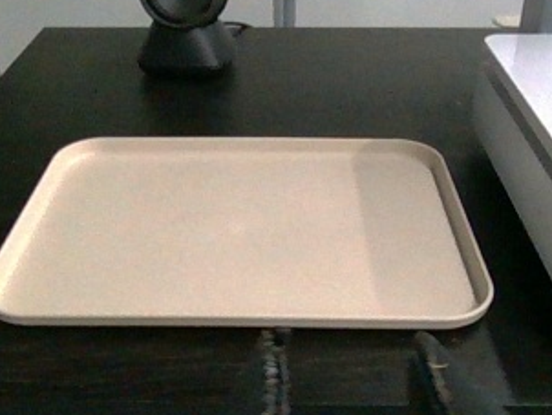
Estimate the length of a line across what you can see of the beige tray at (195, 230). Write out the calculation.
Physical size ≈ 29.9 cm
Opposite edges: (12, 229), (471, 234)
Size in the image = √((471 − 12)² + (234 − 229)²) = 459 px
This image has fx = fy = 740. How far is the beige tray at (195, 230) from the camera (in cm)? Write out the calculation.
Distance = focal length × physical size / size in the image = 740 × 29.9 / 459 = 48.2 cm
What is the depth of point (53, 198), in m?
0.536
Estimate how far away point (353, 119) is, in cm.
65.3
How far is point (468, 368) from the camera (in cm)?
39.0
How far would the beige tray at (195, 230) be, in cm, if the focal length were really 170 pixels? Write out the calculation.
Distance = focal length × physical size / size in the image = 170 × 29.9 / 459 = 11.1 cm
